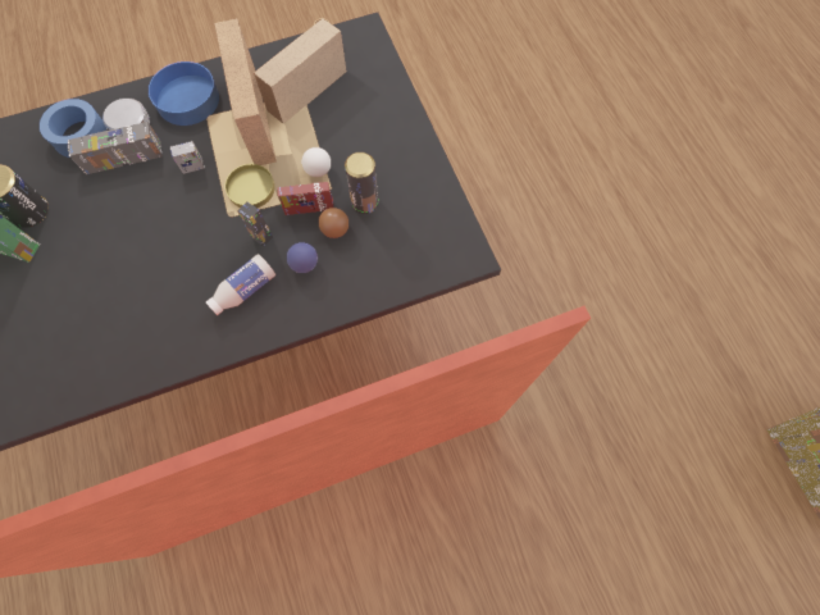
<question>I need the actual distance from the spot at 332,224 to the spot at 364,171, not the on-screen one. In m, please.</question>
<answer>0.121 metres</answer>
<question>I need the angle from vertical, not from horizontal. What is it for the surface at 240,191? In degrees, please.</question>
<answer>90 deg</answer>
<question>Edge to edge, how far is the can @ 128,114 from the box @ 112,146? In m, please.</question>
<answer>0.018 metres</answer>
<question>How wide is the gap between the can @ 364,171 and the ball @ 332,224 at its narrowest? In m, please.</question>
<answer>0.028 metres</answer>
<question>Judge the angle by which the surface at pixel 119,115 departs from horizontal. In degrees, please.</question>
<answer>0 deg</answer>
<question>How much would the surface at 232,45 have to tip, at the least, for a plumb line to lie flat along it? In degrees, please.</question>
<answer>90 deg</answer>
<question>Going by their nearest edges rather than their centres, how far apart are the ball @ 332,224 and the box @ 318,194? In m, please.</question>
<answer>0.018 metres</answer>
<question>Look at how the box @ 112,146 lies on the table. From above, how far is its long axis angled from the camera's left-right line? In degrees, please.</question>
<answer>16 deg</answer>
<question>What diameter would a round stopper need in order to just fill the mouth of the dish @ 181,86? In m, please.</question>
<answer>0.131 metres</answer>
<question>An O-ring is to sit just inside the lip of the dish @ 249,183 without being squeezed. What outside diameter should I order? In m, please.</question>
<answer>0.092 metres</answer>
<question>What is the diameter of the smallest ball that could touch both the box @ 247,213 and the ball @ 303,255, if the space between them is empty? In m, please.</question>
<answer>0.059 metres</answer>
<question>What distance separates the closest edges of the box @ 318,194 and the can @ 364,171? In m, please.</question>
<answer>0.036 metres</answer>
